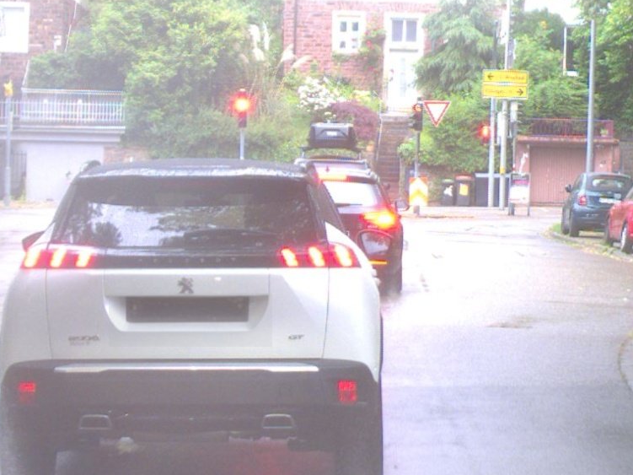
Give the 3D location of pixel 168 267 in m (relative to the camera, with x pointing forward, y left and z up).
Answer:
(12.50, 0.64, -0.13)

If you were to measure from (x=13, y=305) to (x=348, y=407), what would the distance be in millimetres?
1512

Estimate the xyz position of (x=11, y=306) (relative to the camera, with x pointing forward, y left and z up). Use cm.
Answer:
(1277, 134, -30)

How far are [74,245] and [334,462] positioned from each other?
1.47m

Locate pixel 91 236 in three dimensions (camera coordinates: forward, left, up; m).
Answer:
(12.56, 0.97, 0.00)

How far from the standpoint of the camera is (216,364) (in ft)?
40.7

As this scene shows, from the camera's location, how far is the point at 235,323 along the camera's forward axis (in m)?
12.4

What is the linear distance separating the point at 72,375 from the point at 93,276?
0.44 meters

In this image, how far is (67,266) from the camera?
12480 millimetres

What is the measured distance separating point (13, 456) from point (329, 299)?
4.94ft

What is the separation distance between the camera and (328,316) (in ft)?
40.9

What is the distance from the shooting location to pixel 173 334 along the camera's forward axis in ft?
40.6

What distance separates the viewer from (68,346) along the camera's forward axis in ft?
40.9

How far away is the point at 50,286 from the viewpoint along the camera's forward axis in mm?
12499

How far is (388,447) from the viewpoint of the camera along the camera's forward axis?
489 inches

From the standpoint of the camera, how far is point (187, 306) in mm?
12448
